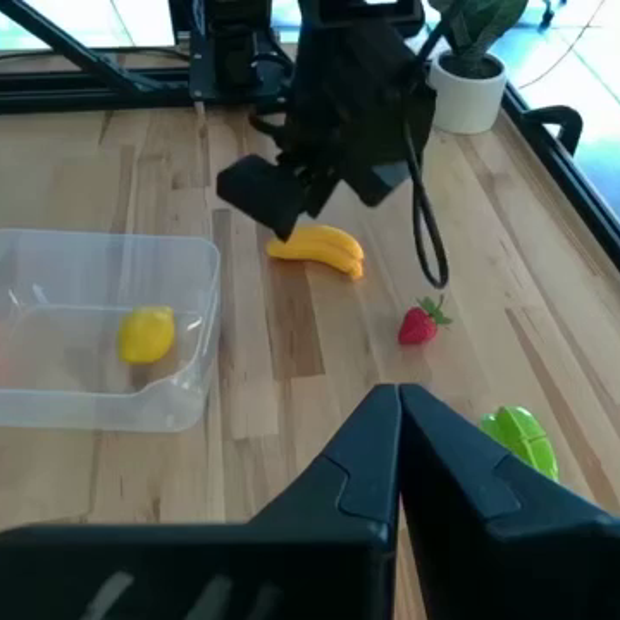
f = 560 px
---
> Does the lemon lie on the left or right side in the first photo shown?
Left
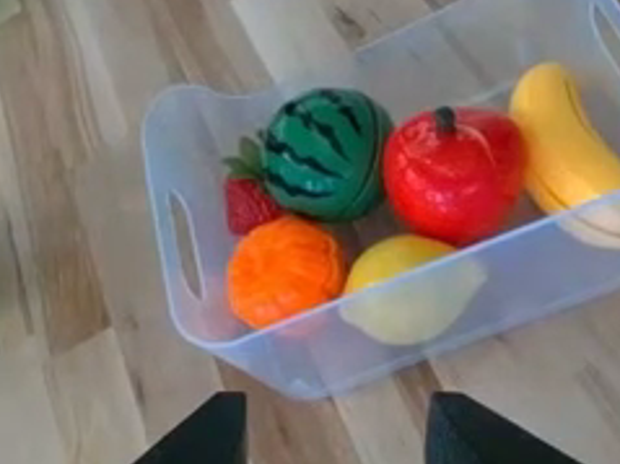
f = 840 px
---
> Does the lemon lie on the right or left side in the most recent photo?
Right
